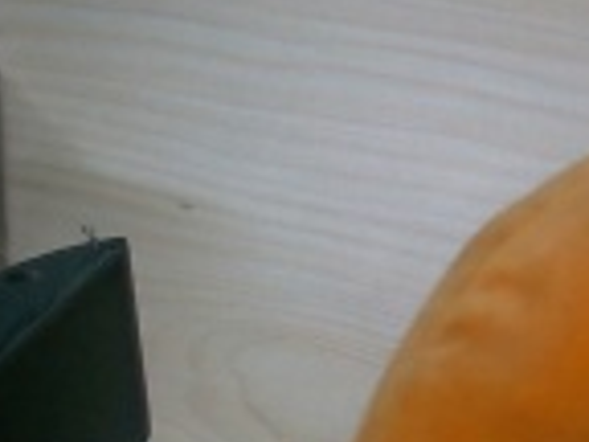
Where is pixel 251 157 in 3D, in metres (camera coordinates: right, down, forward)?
(-0.012, -0.020, 0.292)

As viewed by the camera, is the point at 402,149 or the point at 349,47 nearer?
the point at 402,149

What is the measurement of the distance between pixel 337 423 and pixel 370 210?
6.5cm

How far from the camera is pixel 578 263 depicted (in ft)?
0.444

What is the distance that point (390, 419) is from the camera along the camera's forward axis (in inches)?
5.91

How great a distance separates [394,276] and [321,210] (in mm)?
33

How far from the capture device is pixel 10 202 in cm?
31.1

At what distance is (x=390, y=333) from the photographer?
0.252 m

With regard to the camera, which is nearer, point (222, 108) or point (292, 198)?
point (292, 198)

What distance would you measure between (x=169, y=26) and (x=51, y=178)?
0.219ft

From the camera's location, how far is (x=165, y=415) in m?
0.261

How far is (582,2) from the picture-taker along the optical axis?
0.932 feet

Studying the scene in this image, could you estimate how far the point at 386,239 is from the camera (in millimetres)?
265

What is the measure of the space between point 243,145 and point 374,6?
0.219ft

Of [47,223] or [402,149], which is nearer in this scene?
[402,149]

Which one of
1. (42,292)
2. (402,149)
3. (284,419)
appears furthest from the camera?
(402,149)

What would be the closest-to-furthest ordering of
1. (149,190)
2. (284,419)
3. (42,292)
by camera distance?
(42,292), (284,419), (149,190)

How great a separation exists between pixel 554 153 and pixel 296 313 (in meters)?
0.090

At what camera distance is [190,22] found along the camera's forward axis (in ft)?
1.073

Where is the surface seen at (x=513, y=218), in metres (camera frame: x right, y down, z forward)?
(0.039, 0.000, 0.156)

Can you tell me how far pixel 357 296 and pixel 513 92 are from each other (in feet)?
0.269

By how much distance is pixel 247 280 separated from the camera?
0.273 meters

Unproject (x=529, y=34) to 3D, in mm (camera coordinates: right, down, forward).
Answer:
(77, -62, 284)
